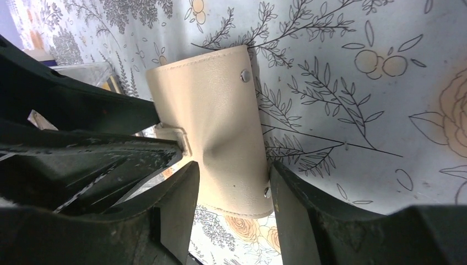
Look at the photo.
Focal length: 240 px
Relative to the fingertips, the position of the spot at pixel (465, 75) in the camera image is higher.
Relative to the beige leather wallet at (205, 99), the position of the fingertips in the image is lower.
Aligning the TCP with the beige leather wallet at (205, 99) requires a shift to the left.
